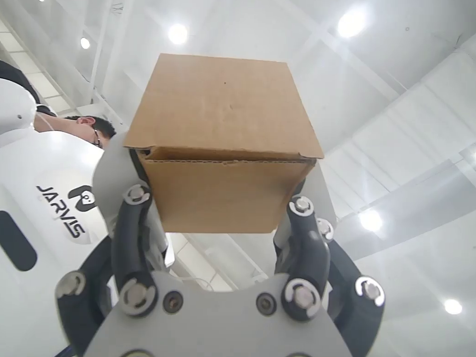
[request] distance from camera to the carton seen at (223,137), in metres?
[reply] ~0.094 metres
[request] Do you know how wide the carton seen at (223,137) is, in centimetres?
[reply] ~8.2 centimetres
